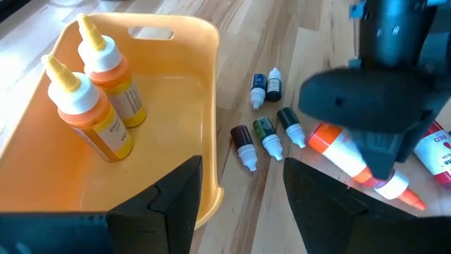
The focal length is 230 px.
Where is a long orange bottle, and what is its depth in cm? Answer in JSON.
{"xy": [329, 140], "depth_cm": 22.9}
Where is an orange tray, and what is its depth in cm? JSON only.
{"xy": [58, 179], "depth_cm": 19.0}
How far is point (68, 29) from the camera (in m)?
0.21
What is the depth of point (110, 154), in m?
0.21
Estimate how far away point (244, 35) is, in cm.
34.5
